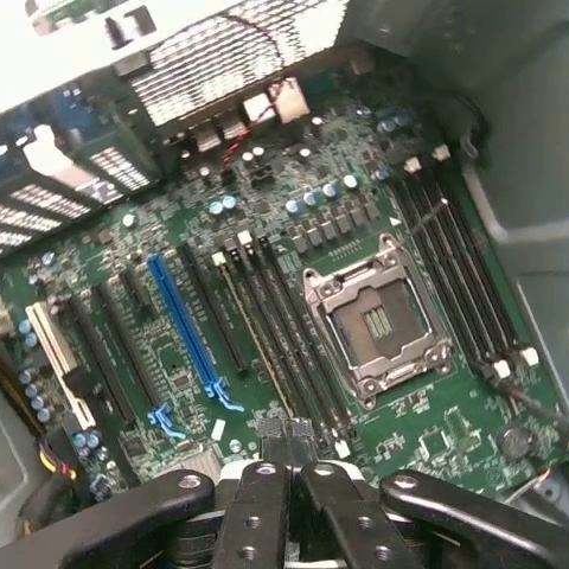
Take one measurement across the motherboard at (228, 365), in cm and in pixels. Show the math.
Physical span ≈ 30.8 cm
Edges: (70, 439), (489, 245)
Span in pixels = √((489 − 70)² + (439 − 245)²) = 462 px
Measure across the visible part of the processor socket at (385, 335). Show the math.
Physical span ≈ 8.5 cm
Edges: (352, 264), (407, 380)
Span in pixels = √((407 − 352)² + (380 − 264)²) = 128 px
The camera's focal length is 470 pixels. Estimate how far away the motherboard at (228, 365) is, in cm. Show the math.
Distance = focal length × physical span ÷ span in pixels = 470 × 30.8 ÷ 462 = 31.3 cm
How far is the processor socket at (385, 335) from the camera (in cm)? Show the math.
Distance = focal length × physical span ÷ span in pixels = 470 × 8.5 ÷ 128 = 31.2 cm
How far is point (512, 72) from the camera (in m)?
0.231
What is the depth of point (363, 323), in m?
0.310
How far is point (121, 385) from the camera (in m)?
0.311
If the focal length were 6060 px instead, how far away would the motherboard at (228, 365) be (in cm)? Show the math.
Distance = focal length × physical span ÷ span in pixels = 6060 × 30.8 ÷ 462 = 404.0 cm
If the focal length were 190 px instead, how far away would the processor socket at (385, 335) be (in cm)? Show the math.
Distance = focal length × physical span ÷ span in pixels = 190 × 8.5 ÷ 128 = 12.6 cm
